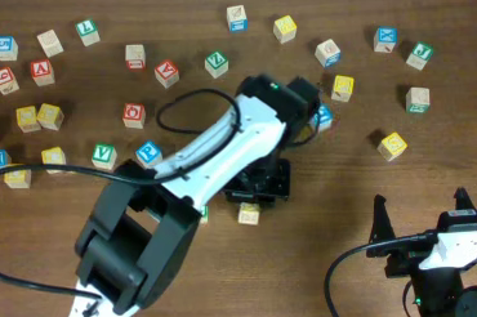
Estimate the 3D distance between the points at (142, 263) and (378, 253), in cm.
32.8
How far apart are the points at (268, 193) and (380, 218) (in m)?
0.157
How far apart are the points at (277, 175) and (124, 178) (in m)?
0.341
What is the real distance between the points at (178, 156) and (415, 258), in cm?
32.5
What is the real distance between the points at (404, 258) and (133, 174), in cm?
35.6
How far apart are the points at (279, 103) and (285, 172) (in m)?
0.195
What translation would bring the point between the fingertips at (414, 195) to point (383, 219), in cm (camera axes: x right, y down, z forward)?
-5.3, 2.7, -4.2
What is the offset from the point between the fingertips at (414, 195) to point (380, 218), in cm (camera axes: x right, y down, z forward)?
-5.5, 2.6, -4.0
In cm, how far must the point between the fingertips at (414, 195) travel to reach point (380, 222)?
7.9
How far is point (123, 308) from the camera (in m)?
0.563
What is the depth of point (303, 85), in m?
0.767
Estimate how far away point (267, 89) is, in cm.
67.4
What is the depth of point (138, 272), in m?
0.548
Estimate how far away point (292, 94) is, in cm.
67.9
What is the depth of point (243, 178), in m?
0.802
